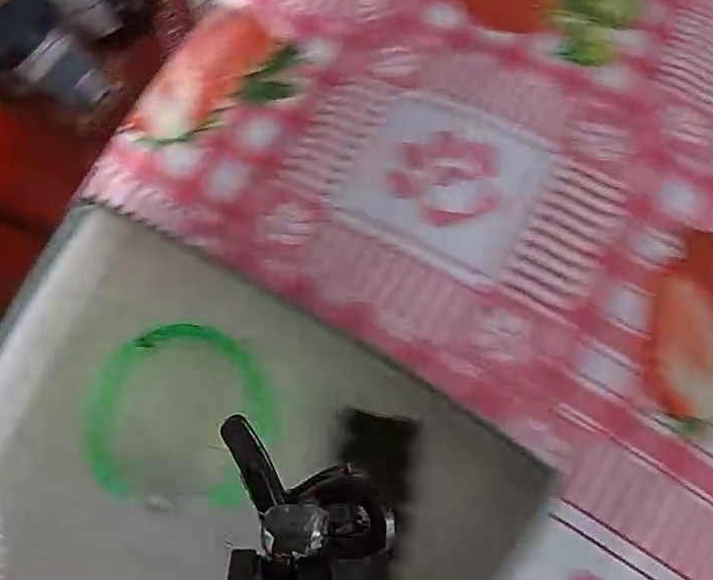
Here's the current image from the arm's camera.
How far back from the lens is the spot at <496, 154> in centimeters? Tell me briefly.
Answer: Approximately 24.6 cm.
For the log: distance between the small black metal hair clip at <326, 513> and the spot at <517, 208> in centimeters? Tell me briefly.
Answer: approx 16.2 cm
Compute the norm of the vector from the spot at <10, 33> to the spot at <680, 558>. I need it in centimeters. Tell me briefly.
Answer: approx 59.7 cm
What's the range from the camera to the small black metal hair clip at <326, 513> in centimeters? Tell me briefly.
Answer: 10.9 cm or so.
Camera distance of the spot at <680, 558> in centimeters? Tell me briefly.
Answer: 17.9 cm.
